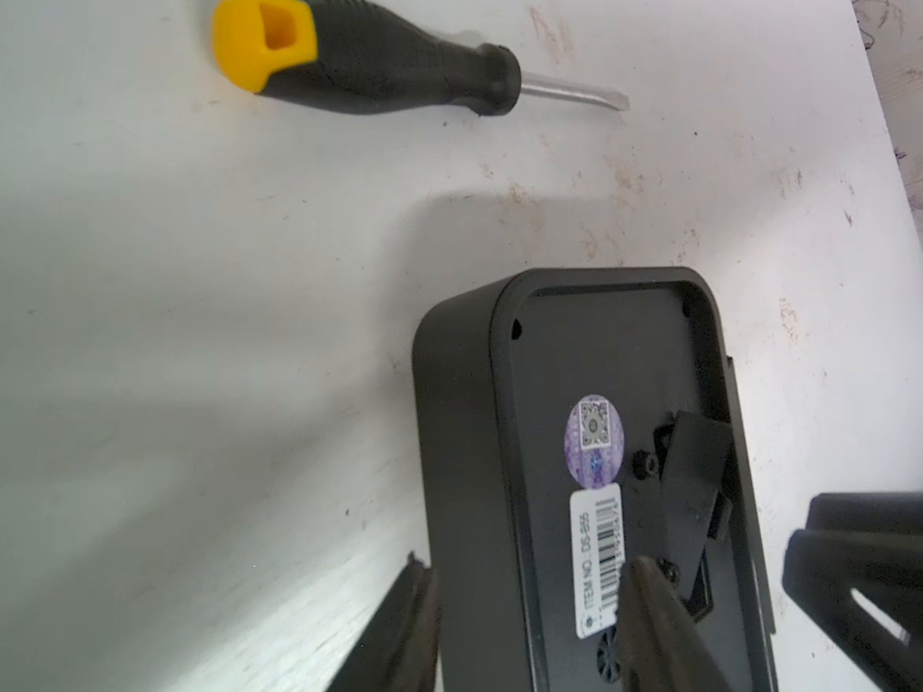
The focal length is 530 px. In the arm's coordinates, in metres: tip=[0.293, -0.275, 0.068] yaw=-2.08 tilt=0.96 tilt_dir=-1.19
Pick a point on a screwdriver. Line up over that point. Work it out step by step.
Screwdriver: at (324, 51)
Where the gripper would land: (383, 530)
Error right in the image ≈ -0.034 m
Error up in the image ≈ 0.101 m
Image right, in the arm's axes = (cos(yaw), sin(yaw)) = (cos(-2.08), sin(-2.08)) = (-0.487, -0.873)
Image up, in the arm's axes = (-sin(yaw), cos(yaw)) = (0.873, -0.487)
Move = error right × image right + error up × image up = -0.034 × (-0.487, -0.873) + 0.101 × (0.873, -0.487) = (0.105, -0.020) m
Goal = tip + move = (0.293, -0.275) + (0.105, -0.020) = (0.398, -0.295) m
Length of the move = √(0.105² + (-0.020)²) = 0.107 m
Lined up already (within 0.02 m)? 0.107 ≥ 0.02, so no
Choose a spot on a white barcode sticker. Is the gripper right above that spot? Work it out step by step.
White barcode sticker: at (598, 544)
Where the gripper would land: (383, 530)
Error right in the image ≈ 0.040 m
Error up in the image ≈ -0.003 m
Image right, in the arm's axes = (cos(yaw), sin(yaw)) = (cos(-2.08), sin(-2.08)) = (-0.487, -0.873)
Image up, in the arm's axes = (-sin(yaw), cos(yaw)) = (0.873, -0.487)
Move = error right × image right + error up × image up = 0.040 × (-0.487, -0.873) + (-0.003) × (0.873, -0.487) = (-0.022, -0.033) m
Goal = tip + move = (0.293, -0.275) + (-0.022, -0.033) = (0.271, -0.308) m
Length of the move = √((-0.022)² + (-0.033)²) = 0.040 m
Lined up (within 0.02 m)? 0.040 ≥ 0.02, so no
